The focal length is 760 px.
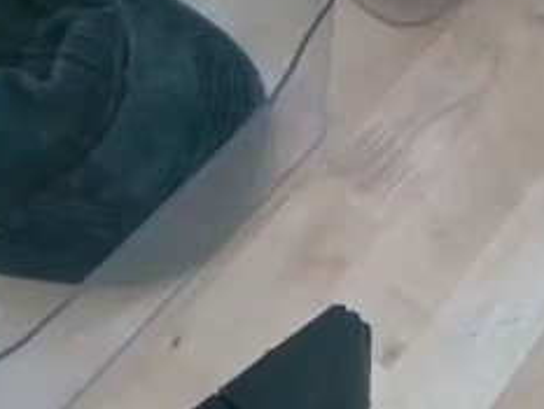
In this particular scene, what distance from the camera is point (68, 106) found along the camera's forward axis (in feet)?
1.062

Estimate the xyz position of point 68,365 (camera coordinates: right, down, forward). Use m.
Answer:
(-0.089, 0.073, 0.370)

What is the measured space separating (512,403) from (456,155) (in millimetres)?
130

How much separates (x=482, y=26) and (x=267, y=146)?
148 millimetres

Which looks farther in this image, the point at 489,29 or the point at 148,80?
the point at 489,29

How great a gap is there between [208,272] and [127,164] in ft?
0.229

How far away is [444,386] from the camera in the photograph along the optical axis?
339mm

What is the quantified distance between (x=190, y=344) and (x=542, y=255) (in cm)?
17.4

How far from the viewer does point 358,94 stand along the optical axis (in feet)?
1.353

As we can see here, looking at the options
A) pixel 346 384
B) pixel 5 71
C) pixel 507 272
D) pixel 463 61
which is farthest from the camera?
pixel 463 61

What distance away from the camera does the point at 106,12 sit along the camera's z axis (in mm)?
333

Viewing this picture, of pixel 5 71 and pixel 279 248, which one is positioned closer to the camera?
pixel 5 71

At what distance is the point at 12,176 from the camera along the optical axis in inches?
12.08

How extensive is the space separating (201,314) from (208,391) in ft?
0.120

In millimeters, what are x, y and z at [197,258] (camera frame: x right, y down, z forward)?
(-34, 26, 384)

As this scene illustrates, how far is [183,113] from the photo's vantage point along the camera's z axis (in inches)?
14.11

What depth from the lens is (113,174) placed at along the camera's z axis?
341 millimetres

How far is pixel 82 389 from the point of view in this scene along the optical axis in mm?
365

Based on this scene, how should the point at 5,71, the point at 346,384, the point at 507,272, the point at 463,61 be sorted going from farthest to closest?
the point at 463,61, the point at 507,272, the point at 5,71, the point at 346,384

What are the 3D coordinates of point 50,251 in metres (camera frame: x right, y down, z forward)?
(-0.086, 0.018, 0.326)

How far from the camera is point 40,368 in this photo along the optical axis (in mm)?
372

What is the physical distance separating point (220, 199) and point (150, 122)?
0.162ft

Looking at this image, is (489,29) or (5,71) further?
(489,29)
